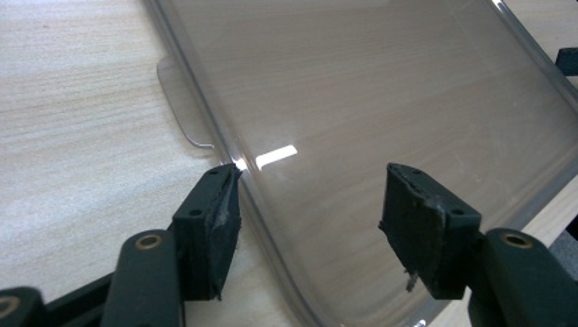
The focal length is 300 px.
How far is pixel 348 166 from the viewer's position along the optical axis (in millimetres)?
142

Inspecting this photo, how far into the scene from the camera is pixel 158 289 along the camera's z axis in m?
0.048

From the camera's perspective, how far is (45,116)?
9.8 centimetres

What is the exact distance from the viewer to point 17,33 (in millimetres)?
105

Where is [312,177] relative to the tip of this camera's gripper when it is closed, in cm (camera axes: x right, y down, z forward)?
(0.0, 0.0, 1.8)

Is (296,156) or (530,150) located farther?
(530,150)

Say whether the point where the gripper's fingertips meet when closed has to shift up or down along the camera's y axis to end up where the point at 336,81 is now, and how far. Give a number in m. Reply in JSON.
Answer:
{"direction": "up", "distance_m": 0.052}

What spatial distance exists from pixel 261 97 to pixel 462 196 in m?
0.125

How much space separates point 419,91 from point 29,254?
0.663ft

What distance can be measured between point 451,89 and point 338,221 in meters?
0.143

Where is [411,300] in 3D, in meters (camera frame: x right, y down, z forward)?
(0.052, 0.058, 0.123)

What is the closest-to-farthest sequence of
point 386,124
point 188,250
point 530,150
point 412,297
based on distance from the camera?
1. point 188,250
2. point 412,297
3. point 386,124
4. point 530,150

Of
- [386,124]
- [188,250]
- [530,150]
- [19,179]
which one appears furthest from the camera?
[530,150]

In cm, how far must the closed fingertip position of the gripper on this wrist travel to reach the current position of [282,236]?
2.5

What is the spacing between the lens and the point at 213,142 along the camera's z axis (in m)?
0.118

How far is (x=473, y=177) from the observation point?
0.575 feet

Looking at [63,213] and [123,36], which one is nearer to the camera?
[63,213]

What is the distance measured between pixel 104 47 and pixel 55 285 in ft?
0.288

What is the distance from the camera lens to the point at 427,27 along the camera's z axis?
22.6cm

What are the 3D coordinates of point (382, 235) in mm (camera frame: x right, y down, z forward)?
(40, 31, 126)

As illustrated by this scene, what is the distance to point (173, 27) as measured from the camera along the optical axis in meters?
0.133

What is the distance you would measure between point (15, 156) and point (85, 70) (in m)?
0.039

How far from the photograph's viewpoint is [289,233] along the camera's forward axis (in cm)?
11.6

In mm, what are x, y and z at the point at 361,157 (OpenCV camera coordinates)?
(37, -3, 147)

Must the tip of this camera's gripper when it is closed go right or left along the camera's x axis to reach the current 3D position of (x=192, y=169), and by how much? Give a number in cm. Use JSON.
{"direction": "left", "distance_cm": 4.6}

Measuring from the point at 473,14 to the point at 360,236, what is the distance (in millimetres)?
258

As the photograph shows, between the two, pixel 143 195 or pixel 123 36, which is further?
pixel 123 36
